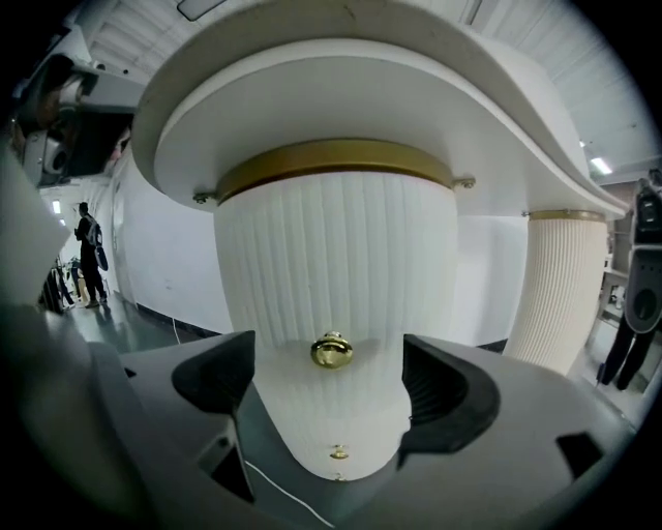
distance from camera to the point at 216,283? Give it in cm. about 81.9cm
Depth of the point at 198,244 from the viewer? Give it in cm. about 79.8cm
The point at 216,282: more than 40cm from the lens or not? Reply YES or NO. YES
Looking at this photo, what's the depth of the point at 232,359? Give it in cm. about 6.2cm
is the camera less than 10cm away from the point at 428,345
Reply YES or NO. YES
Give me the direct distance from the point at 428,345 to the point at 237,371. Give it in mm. about 96mm
